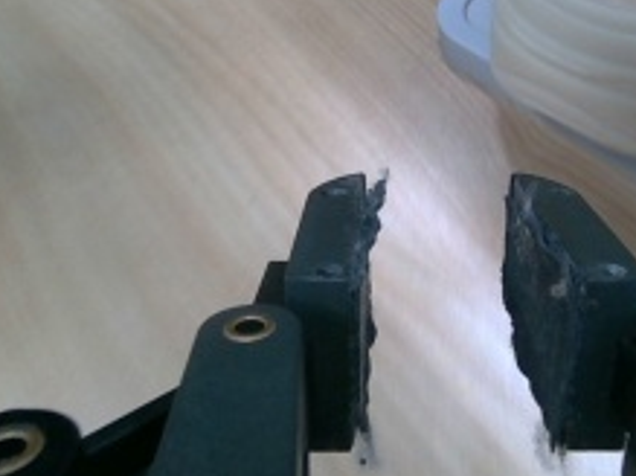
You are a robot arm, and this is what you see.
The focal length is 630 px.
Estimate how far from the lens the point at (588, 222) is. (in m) 0.084 m
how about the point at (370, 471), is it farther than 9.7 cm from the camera Yes
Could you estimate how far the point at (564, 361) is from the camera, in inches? 3.1 in
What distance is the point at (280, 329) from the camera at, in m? 0.074 m
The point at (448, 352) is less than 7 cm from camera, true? No
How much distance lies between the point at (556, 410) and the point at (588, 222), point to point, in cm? 2.6 cm
